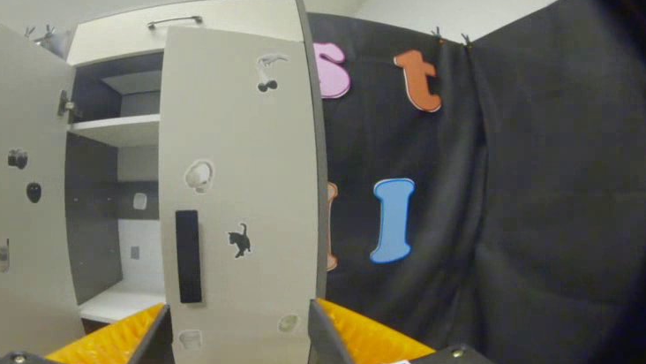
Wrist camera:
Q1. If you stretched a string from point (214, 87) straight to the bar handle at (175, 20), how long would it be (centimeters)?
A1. 25.4 cm.

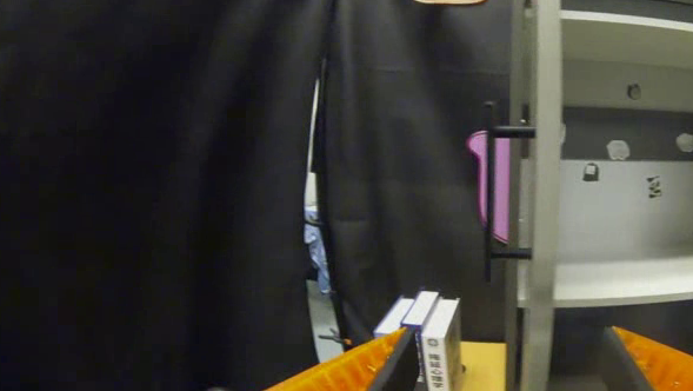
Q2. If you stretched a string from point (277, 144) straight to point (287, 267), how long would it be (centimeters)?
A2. 27.8 cm.

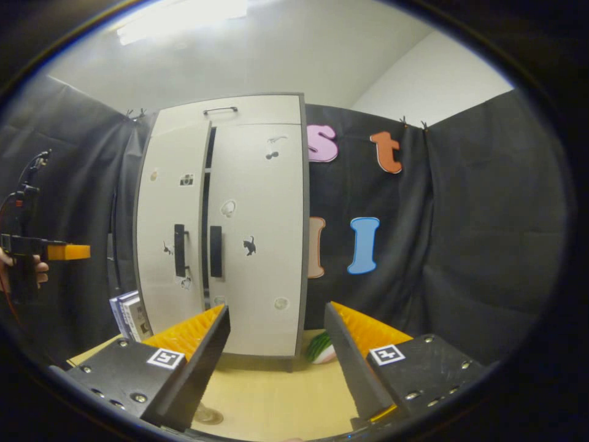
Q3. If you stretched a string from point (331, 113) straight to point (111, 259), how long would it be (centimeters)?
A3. 137.3 cm.

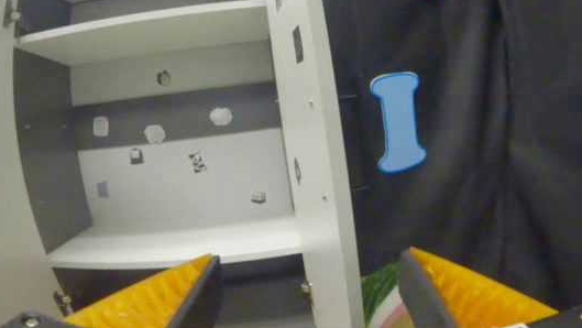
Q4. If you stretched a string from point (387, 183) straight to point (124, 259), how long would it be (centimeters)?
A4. 71.9 cm.

